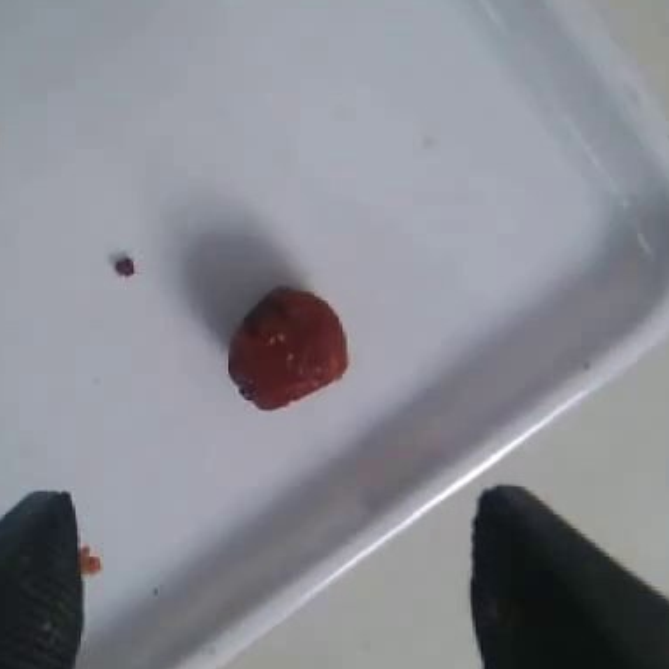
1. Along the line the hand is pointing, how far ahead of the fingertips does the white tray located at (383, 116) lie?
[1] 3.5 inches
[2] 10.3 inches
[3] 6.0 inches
[1]
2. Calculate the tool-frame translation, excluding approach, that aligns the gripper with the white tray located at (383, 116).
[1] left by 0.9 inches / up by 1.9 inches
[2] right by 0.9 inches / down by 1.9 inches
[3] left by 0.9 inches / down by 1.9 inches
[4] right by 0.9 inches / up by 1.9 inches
[4]
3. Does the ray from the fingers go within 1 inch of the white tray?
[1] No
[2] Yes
[1]
